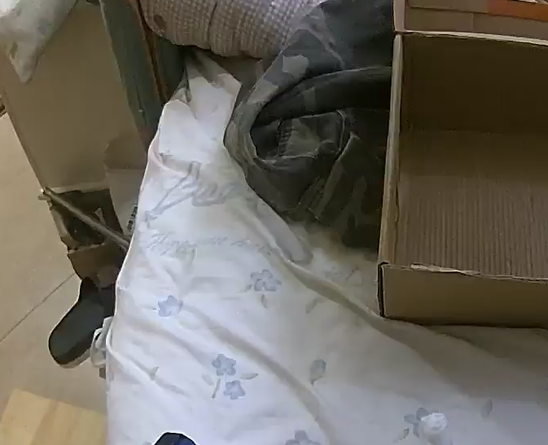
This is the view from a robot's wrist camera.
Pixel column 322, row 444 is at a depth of 26.8cm.
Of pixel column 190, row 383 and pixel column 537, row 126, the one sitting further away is pixel column 537, row 126.
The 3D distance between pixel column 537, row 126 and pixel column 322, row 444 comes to 30.4cm.
